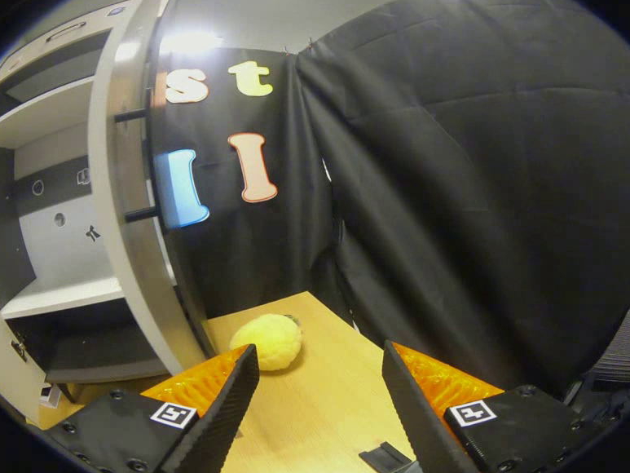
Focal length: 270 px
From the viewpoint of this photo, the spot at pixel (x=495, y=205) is 54 cm away.
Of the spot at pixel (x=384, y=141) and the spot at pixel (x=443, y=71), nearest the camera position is the spot at pixel (x=443, y=71).
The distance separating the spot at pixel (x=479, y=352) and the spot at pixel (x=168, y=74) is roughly 158 cm.
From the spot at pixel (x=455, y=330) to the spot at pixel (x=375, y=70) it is 101 cm.
